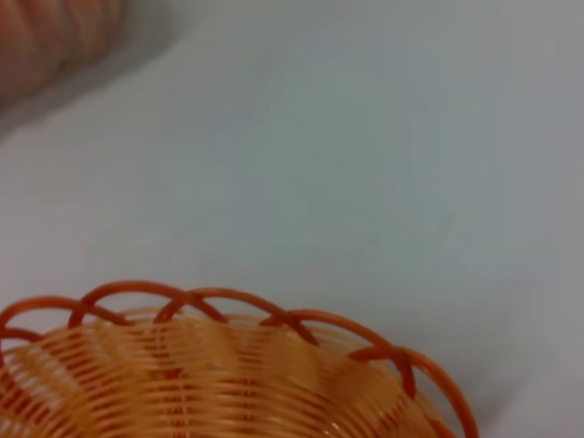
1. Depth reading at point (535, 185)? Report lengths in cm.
Approx. 22.2 centimeters.
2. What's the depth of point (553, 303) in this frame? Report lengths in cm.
Approx. 21.0 centimeters.
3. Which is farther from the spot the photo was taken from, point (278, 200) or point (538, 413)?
Point (278, 200).
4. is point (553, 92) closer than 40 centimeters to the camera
Yep.
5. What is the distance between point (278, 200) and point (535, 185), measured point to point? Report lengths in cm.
Approx. 9.6 centimeters.
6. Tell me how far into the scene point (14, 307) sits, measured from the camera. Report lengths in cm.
Approx. 22.0 centimeters.
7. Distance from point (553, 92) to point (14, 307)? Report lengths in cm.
Approx. 21.5 centimeters.
